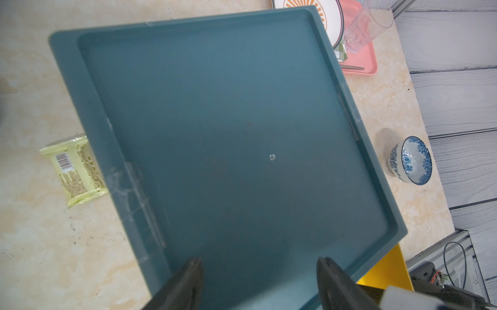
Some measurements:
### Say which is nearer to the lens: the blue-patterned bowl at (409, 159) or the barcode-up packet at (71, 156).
the barcode-up packet

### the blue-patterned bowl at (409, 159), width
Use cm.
12.3 cm

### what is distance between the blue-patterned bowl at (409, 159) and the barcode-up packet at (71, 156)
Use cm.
72.2 cm

